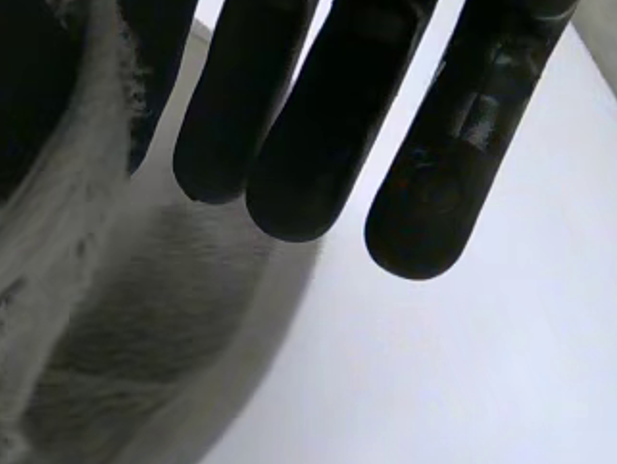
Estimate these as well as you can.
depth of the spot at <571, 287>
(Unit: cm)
51.6 cm, roughly.
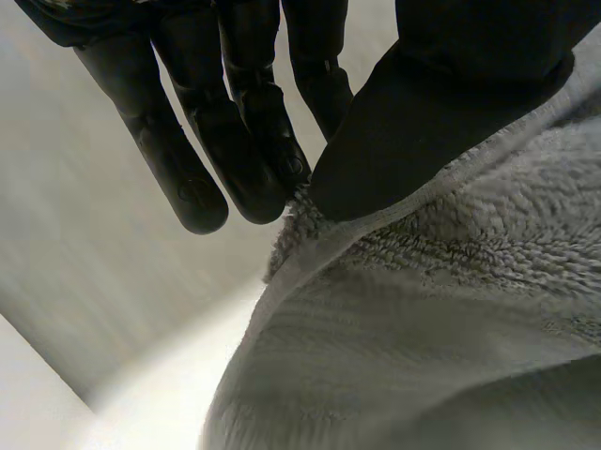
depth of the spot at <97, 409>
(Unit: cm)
59.5 cm, roughly.
